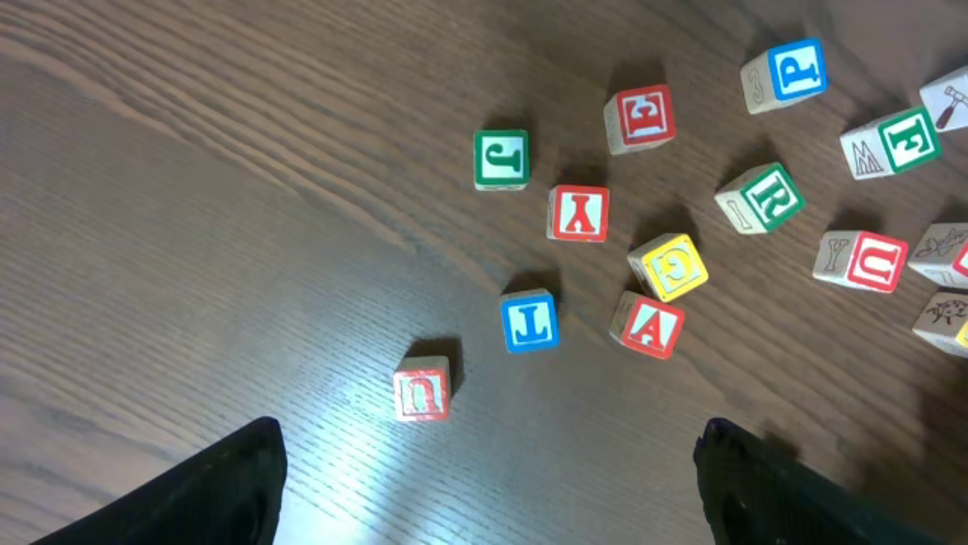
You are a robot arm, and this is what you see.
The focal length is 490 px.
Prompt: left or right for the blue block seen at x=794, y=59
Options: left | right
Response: right

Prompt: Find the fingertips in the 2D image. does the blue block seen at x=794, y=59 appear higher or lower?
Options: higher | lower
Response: higher

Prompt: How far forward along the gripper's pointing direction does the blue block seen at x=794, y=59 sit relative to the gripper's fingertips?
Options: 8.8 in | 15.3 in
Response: 8.8 in

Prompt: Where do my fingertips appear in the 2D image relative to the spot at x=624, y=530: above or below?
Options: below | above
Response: above

